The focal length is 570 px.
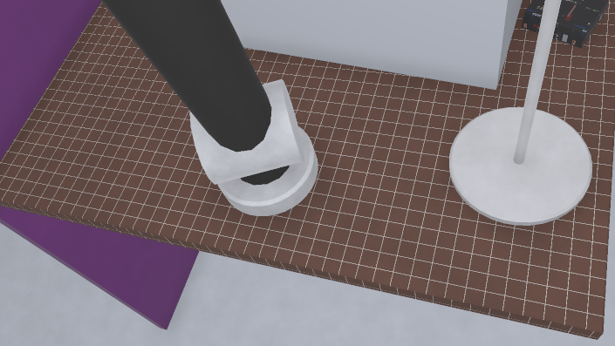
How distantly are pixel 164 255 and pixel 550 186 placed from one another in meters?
0.926

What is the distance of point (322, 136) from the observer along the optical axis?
74.9 centimetres

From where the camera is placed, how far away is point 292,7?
29.22 inches

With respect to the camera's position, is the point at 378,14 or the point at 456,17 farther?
the point at 378,14

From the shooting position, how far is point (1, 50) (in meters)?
0.815

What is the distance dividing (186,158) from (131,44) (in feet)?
0.860

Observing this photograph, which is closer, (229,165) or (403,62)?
(229,165)

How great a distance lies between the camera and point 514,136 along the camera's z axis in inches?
26.59

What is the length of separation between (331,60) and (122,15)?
45.1 centimetres

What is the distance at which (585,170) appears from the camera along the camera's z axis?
635mm

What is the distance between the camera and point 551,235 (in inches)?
24.40

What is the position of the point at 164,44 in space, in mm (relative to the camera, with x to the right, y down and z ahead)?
(-106, -95, 419)

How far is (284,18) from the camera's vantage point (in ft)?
2.519

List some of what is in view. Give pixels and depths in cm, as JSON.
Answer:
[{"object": "box", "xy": [572, 14], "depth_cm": 73.1}]

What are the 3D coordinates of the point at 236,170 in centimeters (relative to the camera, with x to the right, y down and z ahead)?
(-7.8, -0.3, 63.1)

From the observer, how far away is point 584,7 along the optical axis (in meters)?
0.733

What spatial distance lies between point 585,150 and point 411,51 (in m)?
0.241
